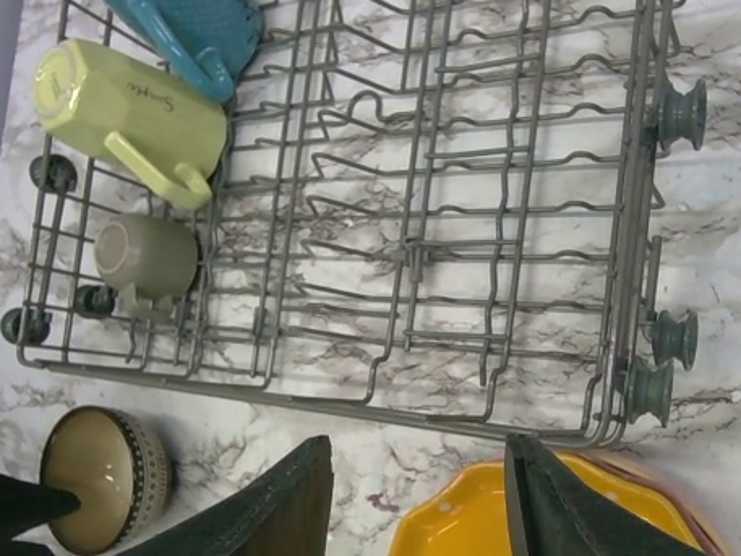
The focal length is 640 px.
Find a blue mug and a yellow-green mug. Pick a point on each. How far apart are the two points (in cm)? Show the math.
Blue mug: at (201, 20), depth ≈ 45.1 cm
Yellow-green mug: at (107, 104), depth ≈ 42.1 cm
Offset in the image plane ≈ 8.9 cm
Depth offset = 45.1 - 42.1 = 3.0 cm
Straight-line distance = sqrt(offset in the image plane^2 + depth offset^2) = sqrt(8.9^2 + 3.0^2) = 9.4 cm
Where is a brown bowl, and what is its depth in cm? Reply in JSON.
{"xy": [104, 454], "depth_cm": 51.9}
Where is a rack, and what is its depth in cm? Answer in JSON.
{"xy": [432, 258], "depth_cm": 42.3}
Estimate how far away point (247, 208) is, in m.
0.499
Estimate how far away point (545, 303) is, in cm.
37.7
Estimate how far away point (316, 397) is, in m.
0.438
